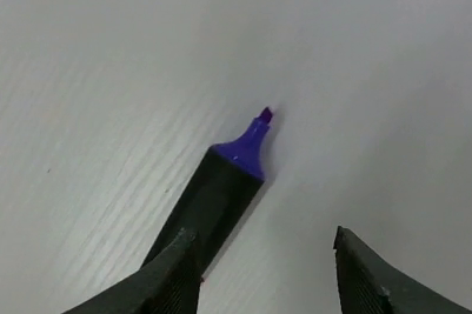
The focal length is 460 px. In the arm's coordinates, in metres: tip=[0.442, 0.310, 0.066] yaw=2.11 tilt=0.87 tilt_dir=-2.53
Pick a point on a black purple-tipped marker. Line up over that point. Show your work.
Black purple-tipped marker: pixel (226, 180)
Spot straight below the gripper: (279, 222)
Error right in the image ≈ -0.021 m
Error up in the image ≈ 0.020 m
Image right, in the arm's axes = (cos(yaw), sin(yaw)) = (cos(2.11), sin(2.11)) = (-0.513, 0.858)
Image up, in the arm's axes = (-sin(yaw), cos(yaw)) = (-0.858, -0.513)
Move = error right × image right + error up × image up = -0.021 × (-0.513, 0.858) + 0.020 × (-0.858, -0.513) = (-0.006, -0.028) m
Target = tip + move = (0.442, 0.310) + (-0.006, -0.028) = (0.436, 0.282) m
Distance to move = √((-0.006)² + (-0.028)²) = 0.029 m
Already lined up (within 0.02 m)? 0.029 ≥ 0.02, so no
